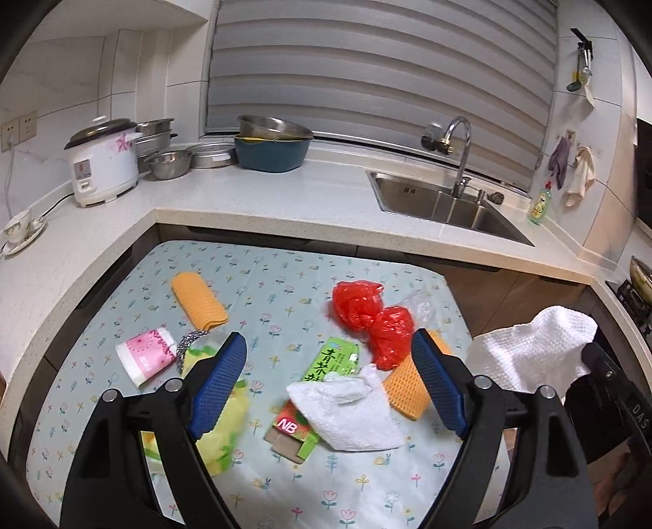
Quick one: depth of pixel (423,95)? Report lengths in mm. 821
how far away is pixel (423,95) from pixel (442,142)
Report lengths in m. 0.363
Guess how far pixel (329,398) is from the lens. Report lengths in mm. 235
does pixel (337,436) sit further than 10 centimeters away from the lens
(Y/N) Y.
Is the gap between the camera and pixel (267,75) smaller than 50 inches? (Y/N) Y.
